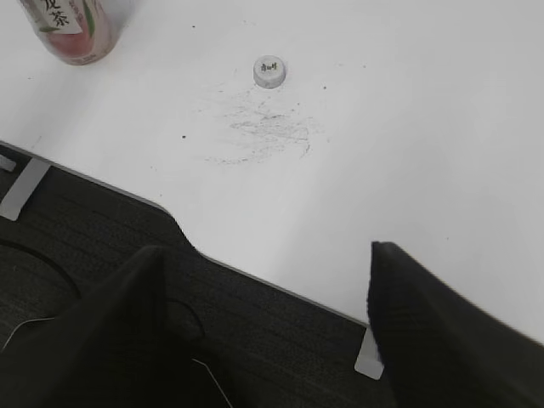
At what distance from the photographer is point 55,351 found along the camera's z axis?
70mm

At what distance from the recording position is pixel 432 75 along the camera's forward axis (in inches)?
15.78

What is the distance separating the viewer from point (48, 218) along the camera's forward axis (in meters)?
1.19

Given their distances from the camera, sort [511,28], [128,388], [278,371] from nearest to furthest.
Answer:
[128,388], [511,28], [278,371]

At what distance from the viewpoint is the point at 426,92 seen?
1.292 feet

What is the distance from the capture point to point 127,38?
0.42 m

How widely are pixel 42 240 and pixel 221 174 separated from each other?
3.307ft

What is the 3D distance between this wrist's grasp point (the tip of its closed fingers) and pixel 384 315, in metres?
0.03

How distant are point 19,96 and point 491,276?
17.43 inches

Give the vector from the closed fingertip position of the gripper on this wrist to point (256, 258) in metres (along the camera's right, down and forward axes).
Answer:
(-0.013, 0.032, 0.214)

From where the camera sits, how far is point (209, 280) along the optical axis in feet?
3.70

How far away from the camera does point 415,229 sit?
34.2cm

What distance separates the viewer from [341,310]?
1.047 ft

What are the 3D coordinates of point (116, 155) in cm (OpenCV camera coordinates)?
(-14.0, -2.8, 37.1)

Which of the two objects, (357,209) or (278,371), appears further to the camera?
(278,371)

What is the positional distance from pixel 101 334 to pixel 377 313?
0.07m

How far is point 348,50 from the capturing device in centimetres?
41.4

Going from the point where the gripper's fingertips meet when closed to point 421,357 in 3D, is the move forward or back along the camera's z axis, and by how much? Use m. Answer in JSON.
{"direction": "back", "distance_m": 0.035}

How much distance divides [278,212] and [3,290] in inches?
42.30

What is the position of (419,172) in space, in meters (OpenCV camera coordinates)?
(0.126, -0.013, 0.362)

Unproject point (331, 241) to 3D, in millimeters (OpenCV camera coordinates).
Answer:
(47, 44, 339)

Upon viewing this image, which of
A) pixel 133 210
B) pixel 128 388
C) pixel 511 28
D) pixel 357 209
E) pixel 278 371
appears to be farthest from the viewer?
pixel 133 210

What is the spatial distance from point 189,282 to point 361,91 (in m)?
0.87

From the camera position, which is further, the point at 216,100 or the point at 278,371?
the point at 278,371

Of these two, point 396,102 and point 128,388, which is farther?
point 396,102

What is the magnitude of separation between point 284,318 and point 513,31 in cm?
85.9

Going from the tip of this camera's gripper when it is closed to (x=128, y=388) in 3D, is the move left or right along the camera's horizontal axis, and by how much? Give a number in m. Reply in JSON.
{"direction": "left", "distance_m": 0.031}
